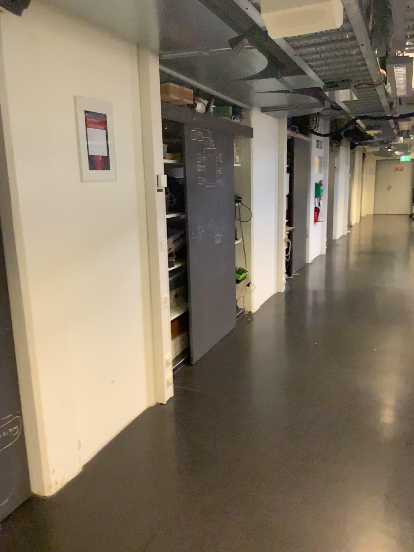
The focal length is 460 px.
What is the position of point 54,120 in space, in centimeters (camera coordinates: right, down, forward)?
(-71, -70, 211)

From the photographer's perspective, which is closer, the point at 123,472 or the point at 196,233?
the point at 123,472

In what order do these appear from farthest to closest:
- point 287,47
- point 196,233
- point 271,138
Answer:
point 271,138, point 196,233, point 287,47

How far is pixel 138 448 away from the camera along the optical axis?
2.60 m

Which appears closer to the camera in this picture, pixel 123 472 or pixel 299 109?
pixel 123 472

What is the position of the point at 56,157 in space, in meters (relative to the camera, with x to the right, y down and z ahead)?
(-0.71, -0.54, 2.14)

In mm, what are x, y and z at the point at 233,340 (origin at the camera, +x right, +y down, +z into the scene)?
(236, 627, 4355)

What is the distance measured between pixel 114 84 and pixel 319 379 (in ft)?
8.01

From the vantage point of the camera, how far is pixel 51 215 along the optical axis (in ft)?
7.01

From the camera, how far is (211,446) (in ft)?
8.55

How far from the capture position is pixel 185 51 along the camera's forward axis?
2.60 m

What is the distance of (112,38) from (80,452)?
222cm

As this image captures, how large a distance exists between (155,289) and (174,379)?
901mm

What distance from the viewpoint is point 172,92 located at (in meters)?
3.80

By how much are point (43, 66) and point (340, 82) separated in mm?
1991

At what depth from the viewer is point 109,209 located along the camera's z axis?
2.57 meters

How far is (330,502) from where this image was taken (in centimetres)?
213

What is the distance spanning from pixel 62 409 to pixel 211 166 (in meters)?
2.40

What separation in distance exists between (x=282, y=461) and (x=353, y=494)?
0.40m

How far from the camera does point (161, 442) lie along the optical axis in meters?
2.66

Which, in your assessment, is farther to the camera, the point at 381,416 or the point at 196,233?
the point at 196,233

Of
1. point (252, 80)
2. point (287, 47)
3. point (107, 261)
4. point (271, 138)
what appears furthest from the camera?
point (271, 138)

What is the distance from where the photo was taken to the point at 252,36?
2.09m
